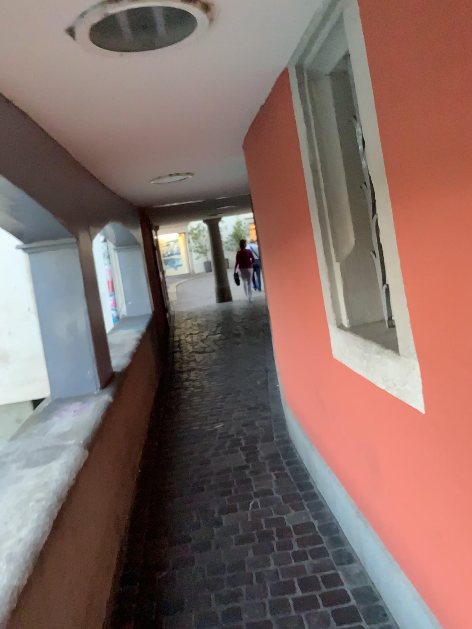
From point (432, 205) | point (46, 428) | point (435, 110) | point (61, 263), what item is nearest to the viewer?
point (435, 110)

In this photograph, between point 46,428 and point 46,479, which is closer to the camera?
point 46,479

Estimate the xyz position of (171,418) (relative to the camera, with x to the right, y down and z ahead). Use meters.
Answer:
(-0.51, 0.83, 4.28)

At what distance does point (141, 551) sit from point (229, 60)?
206 cm

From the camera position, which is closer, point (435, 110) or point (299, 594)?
point (435, 110)

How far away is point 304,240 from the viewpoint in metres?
2.57

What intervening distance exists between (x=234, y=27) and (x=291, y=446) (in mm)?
2365

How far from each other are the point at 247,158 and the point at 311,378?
1.29 m

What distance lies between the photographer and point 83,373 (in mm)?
3048

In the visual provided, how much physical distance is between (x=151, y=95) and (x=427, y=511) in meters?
1.74

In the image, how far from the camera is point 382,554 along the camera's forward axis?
1.86 meters

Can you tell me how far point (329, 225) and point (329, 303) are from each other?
322mm

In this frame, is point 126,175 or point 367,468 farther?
point 126,175

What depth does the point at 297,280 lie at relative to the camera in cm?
274

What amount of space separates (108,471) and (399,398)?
1.43 metres

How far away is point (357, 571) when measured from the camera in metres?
2.12

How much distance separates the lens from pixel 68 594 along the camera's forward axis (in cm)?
162

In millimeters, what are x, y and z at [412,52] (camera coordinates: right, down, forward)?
(345, -513, 1046)

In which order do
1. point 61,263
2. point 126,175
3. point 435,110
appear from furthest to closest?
point 126,175 > point 61,263 > point 435,110

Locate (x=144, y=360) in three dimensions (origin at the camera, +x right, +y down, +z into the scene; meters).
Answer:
(-0.72, 0.36, 4.21)

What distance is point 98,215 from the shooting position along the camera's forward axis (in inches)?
147

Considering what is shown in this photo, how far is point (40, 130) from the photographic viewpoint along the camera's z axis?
226 cm

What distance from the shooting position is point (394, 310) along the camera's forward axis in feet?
4.84
